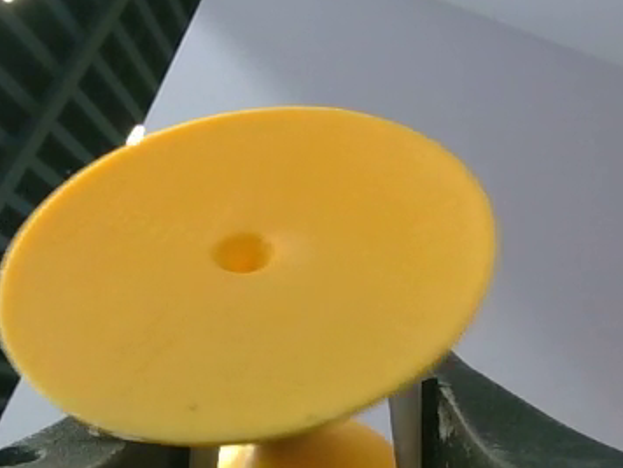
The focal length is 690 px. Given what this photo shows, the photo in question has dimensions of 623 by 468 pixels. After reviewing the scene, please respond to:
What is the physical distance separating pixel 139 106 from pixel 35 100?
0.61 metres

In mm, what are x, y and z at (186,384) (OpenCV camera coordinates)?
(-16, 19, 85)

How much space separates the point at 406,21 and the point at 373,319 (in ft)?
2.40

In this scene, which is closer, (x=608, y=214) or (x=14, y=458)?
(x=14, y=458)

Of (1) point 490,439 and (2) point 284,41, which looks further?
(2) point 284,41

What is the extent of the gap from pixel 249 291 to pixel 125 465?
0.102 feet

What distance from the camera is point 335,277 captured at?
9.7 cm

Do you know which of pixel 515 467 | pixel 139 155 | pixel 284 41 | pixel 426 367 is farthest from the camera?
pixel 284 41

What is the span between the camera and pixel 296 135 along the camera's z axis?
121mm

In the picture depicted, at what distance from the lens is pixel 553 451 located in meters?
0.07

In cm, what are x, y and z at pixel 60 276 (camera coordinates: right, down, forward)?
(-3.6, 0.6, 9.9)

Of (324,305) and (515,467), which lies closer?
(515,467)

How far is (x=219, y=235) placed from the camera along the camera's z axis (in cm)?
10.4

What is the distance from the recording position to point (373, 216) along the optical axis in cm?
10.5

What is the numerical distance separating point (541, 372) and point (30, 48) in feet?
6.39

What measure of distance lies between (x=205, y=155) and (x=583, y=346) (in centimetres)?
64.7

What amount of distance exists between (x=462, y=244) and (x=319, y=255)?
21 millimetres

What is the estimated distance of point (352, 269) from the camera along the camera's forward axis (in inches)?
3.84

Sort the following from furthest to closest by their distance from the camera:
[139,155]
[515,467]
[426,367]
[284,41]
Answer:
[284,41], [139,155], [426,367], [515,467]

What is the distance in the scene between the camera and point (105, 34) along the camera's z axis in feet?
7.62

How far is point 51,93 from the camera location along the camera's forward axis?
2250mm

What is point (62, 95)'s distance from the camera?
2.26 meters

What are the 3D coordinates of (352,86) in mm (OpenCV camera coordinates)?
(45, -162, 766)
